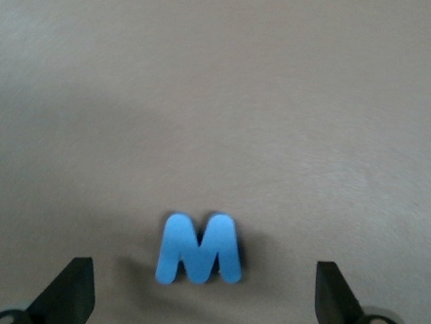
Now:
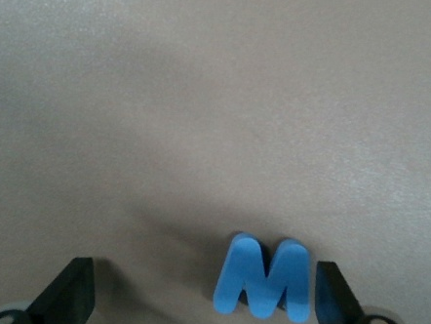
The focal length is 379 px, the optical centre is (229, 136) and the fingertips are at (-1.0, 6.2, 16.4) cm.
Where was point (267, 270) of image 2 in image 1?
[199, 240]
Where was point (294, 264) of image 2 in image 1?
[223, 233]
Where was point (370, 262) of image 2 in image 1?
[290, 223]
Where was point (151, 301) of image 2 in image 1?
[104, 282]
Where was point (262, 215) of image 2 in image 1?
[191, 194]
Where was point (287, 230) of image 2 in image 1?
[213, 205]
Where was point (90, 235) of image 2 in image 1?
[41, 233]
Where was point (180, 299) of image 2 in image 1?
[128, 277]
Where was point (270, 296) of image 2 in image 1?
[205, 263]
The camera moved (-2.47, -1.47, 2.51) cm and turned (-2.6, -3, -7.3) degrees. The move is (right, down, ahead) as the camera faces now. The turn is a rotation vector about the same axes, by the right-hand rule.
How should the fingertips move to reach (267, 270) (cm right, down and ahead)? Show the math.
In image 1: (199, 240)
Lens distortion: small
Corrected for the turn = (199, 240) rotated by (2.6, 3, 7.3) degrees = (207, 218)
Disparity in x = 207 − 267 = -60 px
Pixels from centre = 207 − 229 = -22 px
Depth = (focal length × move right − pixels from centre × move ahead) ÷ disparity = (379 × (-2.47) − (-22) × 2.51) ÷ (-60) = (-936.13 − (-55.22)) ÷ (-60) = -880.91 ÷ (-60) = 14.7 cm
Right of the camera = (x − centre x) × depth ÷ focal length = (267 − 229) × 14.7 ÷ 379 = 1.5 cm
Down from the camera = (y − centre y) × depth ÷ focal length = (270 − 136) × 14.7 ÷ 379 = 5.2 cm
Offset = (right, down, depth) − fingertips = (1.5, 5.2, 14.7) − (-1.0, 6.2, 16.4) = (2.5, -1.0, -1.7) cm
Between the fingers? maybe
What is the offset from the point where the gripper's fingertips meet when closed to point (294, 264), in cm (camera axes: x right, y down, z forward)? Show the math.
In image 1: (223, 233)
Lens distortion: small
Corrected for the turn = (223, 233) rotated by (2.6, 3, 7.3) degrees = (232, 215)
Disparity in x = 232 − 294 = -62 px
Pixels from centre = 232 − 229 = 3 px
Depth = (focal length × move right − pixels from centre × move ahead) ÷ disparity = (379 × (-2.47) − 3 × 2.51) ÷ (-62) = (-936.13 − 7.53) ÷ (-62) = -943.66 ÷ (-62) = 15.2 cm
Right of the camera = (x − centre x) × depth ÷ focal length = (294 − 229) × 15.2 ÷ 379 = 2.6 cm
Down from the camera = (y − centre y) × depth ÷ focal length = (264 − 136) × 15.2 ÷ 379 = 5.1 cm
Offset = (right, down, depth) − fingertips = (2.6, 5.1, 15.2) − (-1.0, 6.2, 16.4) = (3.6, -1.1, -1.2) cm
Between the fingers? maybe
